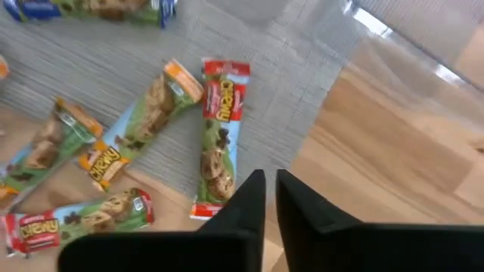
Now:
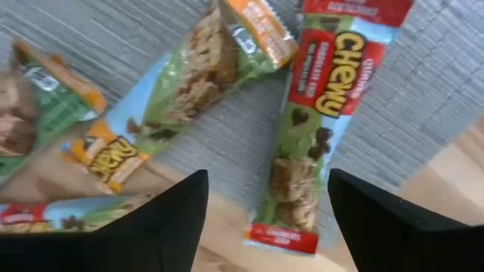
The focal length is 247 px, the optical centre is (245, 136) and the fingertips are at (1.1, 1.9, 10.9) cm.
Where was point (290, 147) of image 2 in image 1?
[207, 142]
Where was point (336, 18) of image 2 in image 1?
[219, 74]
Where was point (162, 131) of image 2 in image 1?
[135, 142]
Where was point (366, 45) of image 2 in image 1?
[234, 85]
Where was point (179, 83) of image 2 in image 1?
[143, 113]
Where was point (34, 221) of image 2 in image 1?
[45, 220]
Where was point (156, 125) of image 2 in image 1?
[132, 138]
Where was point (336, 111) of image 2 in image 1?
[227, 118]
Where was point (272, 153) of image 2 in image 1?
[200, 151]
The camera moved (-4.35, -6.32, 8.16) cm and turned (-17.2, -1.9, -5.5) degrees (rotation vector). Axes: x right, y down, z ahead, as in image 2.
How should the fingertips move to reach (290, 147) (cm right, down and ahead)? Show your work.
Match in image 1: (207, 142)
Lens distortion: small
Corrected for the turn = (207, 142) rotated by (17.2, 1.9, 5.5) degrees = (217, 63)
Disparity in y = 63 − 147 = -84 px
Pixels from centre = 63 − 136 = -73 px
Depth = (focal length × move down − pixels from centre × move ahead) / disparity = (247 × (-6.32) − (-73) × 8.16) / (-84) = (-1561.04 − (-595.68)) / (-84) = -965.36 / (-84) = 11.5 cm
Right of the camera = (x − centre x) × depth / focal length = (290 − 245) × 11.5 / 247 = 2.1 cm
Down from the camera = (y − centre y) × depth / focal length = (147 − 136) × 11.5 / 247 = 0.5 cm
From the fingertips = (right, down, depth) − fingertips = (2.1, 0.5, 11.5) − (1.1, 1.9, 10.9) = (1.0, -1.4, 0.6) cm
Between the fingers? maybe
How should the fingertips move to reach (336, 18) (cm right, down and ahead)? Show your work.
Match in image 1: (219, 74)
Lens distortion: small
Corrected for the turn = (219, 74) rotated by (17.2, 1.9, 5.5) degrees = (235, -16)
Disparity in x = 235 − 336 = -101 px
Pixels from centre = 235 − 245 = -10 px
Depth = (focal length × move right − pixels from centre × move ahead) / disparity = (247 × (-4.35) − (-10) × 8.16) / (-101) = (-1074.45 − (-81.6)) / (-101) = -992.85 / (-101) = 9.8 cm
Right of the camera = (x − centre x) × depth / focal length = (336 − 245) × 9.8 / 247 = 3.6 cm
Down from the camera = (y − centre y) × depth / focal length = (18 − 136) × 9.8 / 247 = -4.7 cm
From the fingertips = (right, down, depth) − fingertips = (3.6, -4.7, 9.8) − (1.1, 1.9, 10.9) = (2.5, -6.6, -1.1) cm
Between the fingers? no
